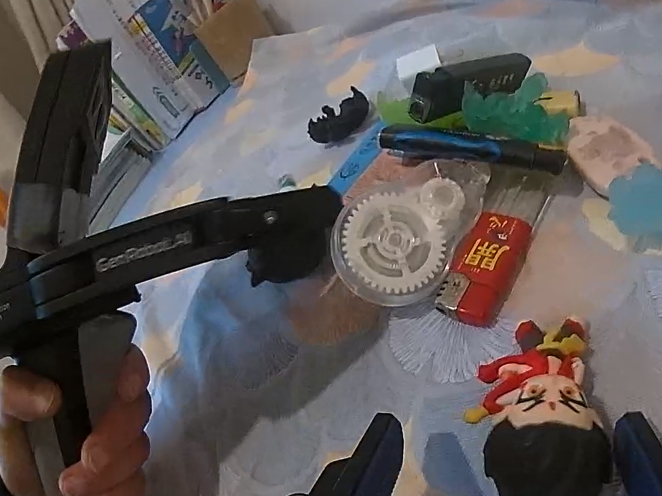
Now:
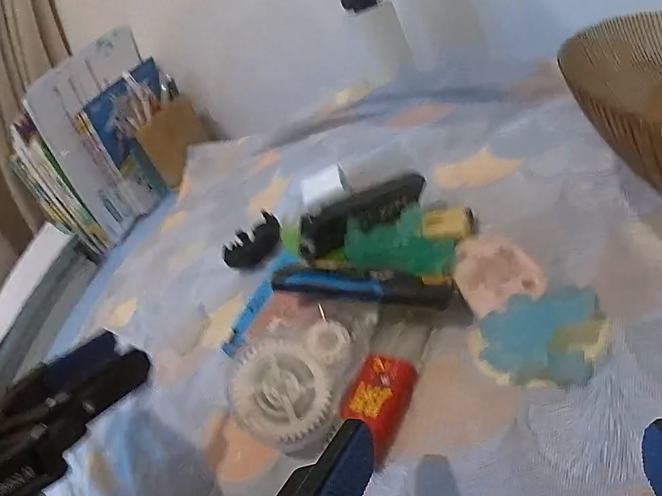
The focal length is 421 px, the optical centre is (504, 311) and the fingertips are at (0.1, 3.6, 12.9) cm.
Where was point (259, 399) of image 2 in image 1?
[370, 250]
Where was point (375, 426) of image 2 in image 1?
[489, 280]
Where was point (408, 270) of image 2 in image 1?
[523, 137]
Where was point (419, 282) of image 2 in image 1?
[536, 148]
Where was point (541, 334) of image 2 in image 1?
out of view
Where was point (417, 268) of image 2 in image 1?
[532, 136]
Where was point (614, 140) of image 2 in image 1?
out of view
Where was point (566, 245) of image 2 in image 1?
out of view
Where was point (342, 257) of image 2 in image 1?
[457, 118]
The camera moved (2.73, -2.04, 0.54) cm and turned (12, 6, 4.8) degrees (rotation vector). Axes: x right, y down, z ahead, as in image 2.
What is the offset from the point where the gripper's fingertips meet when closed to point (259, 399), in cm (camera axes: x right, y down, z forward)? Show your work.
In image 1: (370, 250)
Lens distortion: too large to triangulate
Depth ≈ 14.1 cm
Right of the camera ≈ -9.5 cm
Down from the camera ≈ 3.4 cm
Offset = (right, down, depth) - fingertips = (-9.5, 3.4, 14.1) - (0.1, 3.6, 12.9) = (-9.6, -0.2, 1.2) cm
Between the fingers? no
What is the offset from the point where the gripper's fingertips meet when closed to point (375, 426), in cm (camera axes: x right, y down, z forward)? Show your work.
In image 1: (489, 280)
Lens distortion: too large to triangulate
Depth ≈ 14.5 cm
Right of the camera ≈ -4.7 cm
Down from the camera ≈ 4.2 cm
Offset = (right, down, depth) - fingertips = (-4.7, 4.2, 14.5) - (0.1, 3.6, 12.9) = (-4.8, 0.6, 1.6) cm
Between the fingers? maybe
